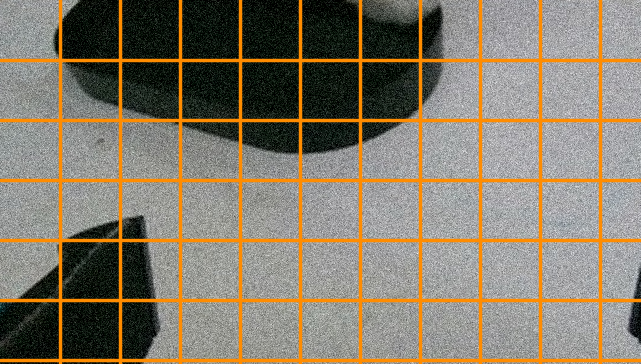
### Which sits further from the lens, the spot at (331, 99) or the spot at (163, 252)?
spot at (331, 99)

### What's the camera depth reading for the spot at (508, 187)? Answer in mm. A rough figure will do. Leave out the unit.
249

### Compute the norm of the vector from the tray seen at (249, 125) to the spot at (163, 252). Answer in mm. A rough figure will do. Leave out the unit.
83

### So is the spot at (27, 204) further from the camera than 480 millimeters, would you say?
no

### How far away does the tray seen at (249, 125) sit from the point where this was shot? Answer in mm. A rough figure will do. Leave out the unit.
294

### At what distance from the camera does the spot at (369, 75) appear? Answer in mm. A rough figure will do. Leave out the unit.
327

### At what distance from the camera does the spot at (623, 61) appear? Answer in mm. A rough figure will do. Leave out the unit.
294

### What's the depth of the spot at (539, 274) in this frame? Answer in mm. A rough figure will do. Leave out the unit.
214

